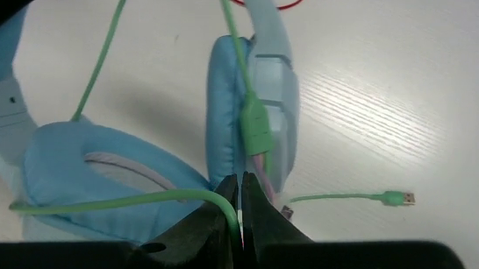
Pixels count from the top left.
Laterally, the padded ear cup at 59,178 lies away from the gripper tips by 3 inches left.
